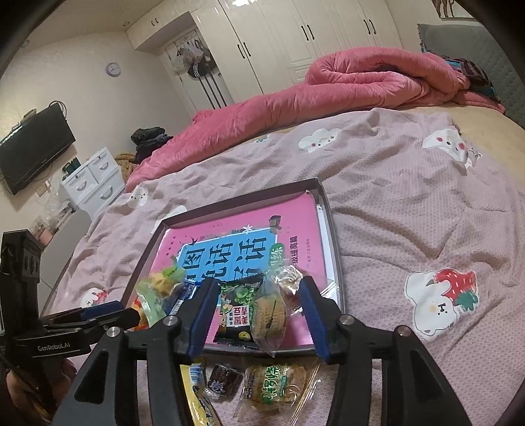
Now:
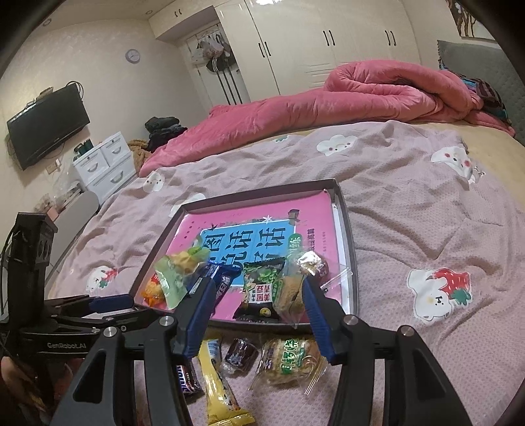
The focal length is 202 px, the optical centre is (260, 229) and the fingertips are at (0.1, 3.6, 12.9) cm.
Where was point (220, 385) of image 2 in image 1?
[203, 413]
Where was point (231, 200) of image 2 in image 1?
[210, 211]
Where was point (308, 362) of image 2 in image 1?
[290, 392]
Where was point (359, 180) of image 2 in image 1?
[345, 176]
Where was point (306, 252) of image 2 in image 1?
[286, 267]
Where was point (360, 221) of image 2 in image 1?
[348, 222]
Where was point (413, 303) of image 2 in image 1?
[413, 315]
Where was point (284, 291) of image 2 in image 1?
[258, 317]
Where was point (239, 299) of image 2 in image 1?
[218, 321]
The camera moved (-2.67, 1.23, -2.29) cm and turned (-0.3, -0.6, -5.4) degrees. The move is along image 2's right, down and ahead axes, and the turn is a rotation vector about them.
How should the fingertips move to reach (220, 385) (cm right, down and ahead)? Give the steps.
Same point in image 1: (203, 413)
Lens distortion: too large to triangulate
Depth ≈ 13.5 cm
Right of the camera ≈ -3.4 cm
Down from the camera ≈ 13.7 cm
Offset = (right, down, depth) − fingertips = (-3.4, 13.7, 13.5) − (0.1, 3.6, 12.9) = (-3.5, 10.1, 0.6) cm
If I closed now, would that point be between the fingertips? no
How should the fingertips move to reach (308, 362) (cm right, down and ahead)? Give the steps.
Same point in image 1: (290, 392)
Lens distortion: too large to triangulate
Depth ≈ 13.5 cm
Right of the camera ≈ 3.9 cm
Down from the camera ≈ 10.8 cm
Offset = (right, down, depth) − fingertips = (3.9, 10.8, 13.5) − (0.1, 3.6, 12.9) = (3.8, 7.2, 0.6) cm
If I closed now, would that point be between the fingertips? no
